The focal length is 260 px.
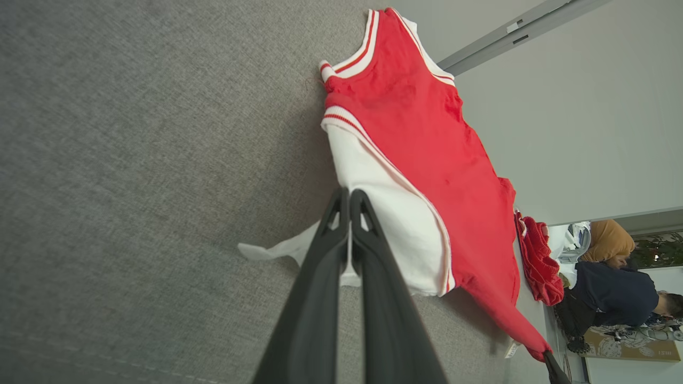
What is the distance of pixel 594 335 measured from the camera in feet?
7.092

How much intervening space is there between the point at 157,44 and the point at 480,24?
0.705 metres

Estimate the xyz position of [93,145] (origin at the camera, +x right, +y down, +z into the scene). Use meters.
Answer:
(-0.097, -0.016, 0.098)

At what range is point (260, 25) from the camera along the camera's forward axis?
16.2 centimetres

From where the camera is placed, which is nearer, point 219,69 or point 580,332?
point 219,69

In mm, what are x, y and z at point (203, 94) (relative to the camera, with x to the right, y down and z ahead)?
(-69, -46, 129)

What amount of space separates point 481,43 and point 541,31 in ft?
0.420

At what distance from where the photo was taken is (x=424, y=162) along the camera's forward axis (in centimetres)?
26.3

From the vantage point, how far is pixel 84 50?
99mm

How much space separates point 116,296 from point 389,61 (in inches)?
10.44

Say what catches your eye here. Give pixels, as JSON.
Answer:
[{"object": "brown box", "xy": [635, 346]}]

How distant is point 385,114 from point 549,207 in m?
1.104

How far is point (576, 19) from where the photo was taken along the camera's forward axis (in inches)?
21.21

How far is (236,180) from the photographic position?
0.134 meters

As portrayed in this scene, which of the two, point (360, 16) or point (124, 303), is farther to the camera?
point (360, 16)

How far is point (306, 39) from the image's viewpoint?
18.9 centimetres

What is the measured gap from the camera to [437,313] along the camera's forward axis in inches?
9.60

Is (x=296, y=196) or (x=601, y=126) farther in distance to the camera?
(x=601, y=126)
